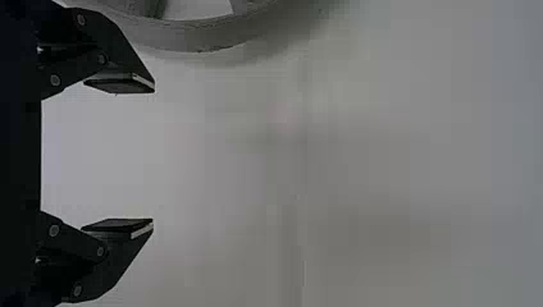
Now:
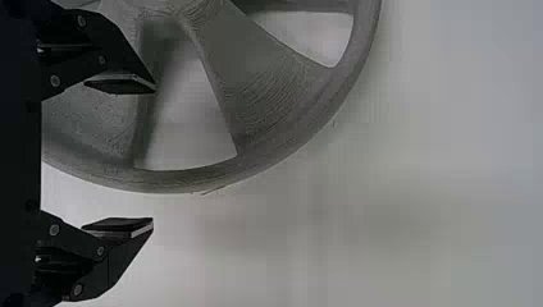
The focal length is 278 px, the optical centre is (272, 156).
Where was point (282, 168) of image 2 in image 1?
[275, 47]
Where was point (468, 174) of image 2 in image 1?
[435, 61]
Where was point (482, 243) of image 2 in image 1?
[444, 121]
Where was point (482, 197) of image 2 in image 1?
[446, 82]
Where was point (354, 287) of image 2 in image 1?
[332, 152]
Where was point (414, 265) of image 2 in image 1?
[385, 136]
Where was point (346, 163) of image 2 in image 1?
[330, 46]
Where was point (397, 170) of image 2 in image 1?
[374, 54]
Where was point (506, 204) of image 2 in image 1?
[467, 88]
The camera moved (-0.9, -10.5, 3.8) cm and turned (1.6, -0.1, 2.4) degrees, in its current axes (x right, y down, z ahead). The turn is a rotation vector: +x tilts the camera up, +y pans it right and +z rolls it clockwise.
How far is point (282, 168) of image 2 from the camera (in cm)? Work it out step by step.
Match in image 1: (275, 47)
Lens distortion: small
Without the rotation = (275, 47) rotated by (-1.6, 0.1, -2.4) degrees = (271, 56)
Disparity in y = 56 - 168 = -112 px
Pixels from centre = 56 - 156 = -100 px
Depth = (focal length * move down - pixels from centre * move ahead) / disparity = (278 * (-10.5) - (-100) * 3.8) / (-112) = (-2919 - (-380)) / (-112) = -2539 / (-112) = 22.7 cm
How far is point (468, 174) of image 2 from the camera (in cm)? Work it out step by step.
Match in image 1: (435, 61)
Lens distortion: small
Without the rotation = (435, 61) rotated by (-1.6, 0.1, -2.4) degrees = (430, 63)
Disparity in y = 63 - 174 = -111 px
Pixels from centre = 63 - 156 = -93 px
Depth = (focal length * move down - pixels from centre * move ahead) / disparity = (278 * (-10.5) - (-93) * 3.8) / (-111) = (-2919 - (-353.4)) / (-111) = -2565.6 / (-111) = 23.1 cm
